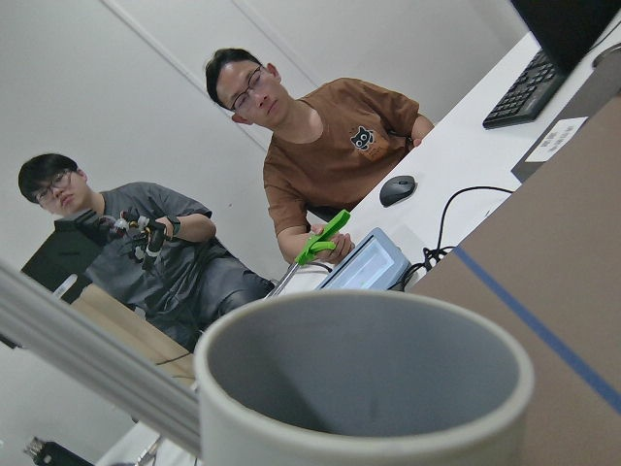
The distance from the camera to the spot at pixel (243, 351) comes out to fourteen centimetres.
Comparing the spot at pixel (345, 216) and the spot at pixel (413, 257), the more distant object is the spot at pixel (345, 216).
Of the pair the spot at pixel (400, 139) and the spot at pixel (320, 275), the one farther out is the spot at pixel (400, 139).
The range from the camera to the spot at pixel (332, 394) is fifteen centimetres.
